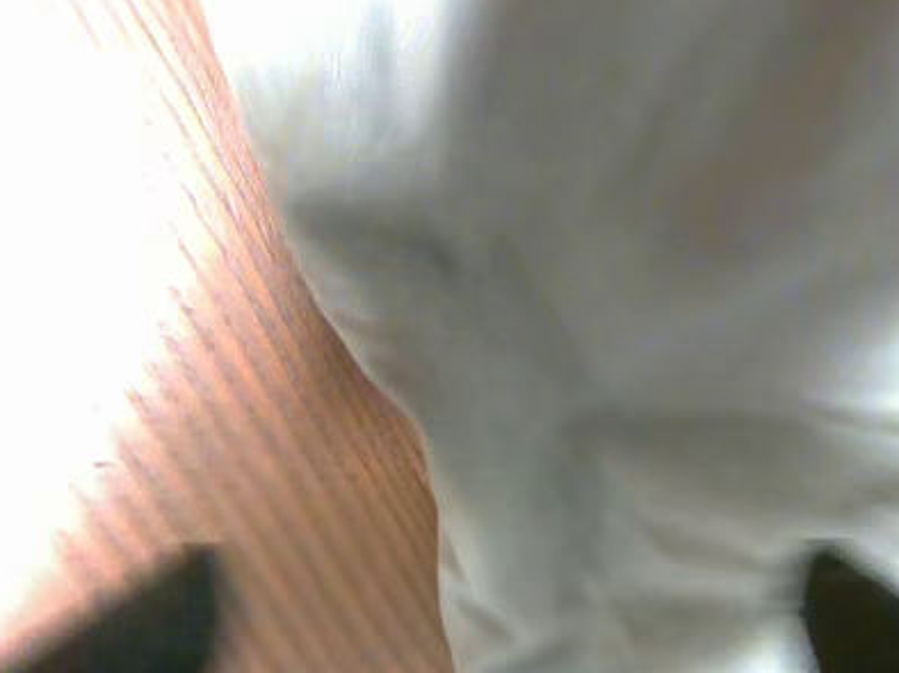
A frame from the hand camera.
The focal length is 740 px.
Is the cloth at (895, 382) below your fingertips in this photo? no
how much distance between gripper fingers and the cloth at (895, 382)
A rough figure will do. 12 cm
